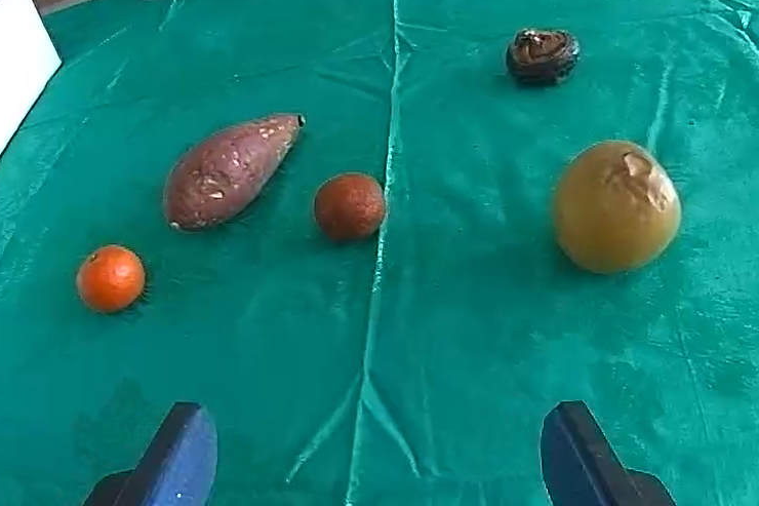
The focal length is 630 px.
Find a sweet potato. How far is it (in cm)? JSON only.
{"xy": [233, 172], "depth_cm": 29.8}
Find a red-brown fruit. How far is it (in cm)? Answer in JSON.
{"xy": [351, 205], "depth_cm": 27.1}
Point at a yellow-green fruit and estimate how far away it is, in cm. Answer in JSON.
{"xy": [614, 205], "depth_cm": 21.9}
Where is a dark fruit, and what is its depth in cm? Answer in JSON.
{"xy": [543, 54], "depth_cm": 33.2}
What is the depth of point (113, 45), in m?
0.540
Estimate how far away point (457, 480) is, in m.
0.198
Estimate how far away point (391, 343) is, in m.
0.243
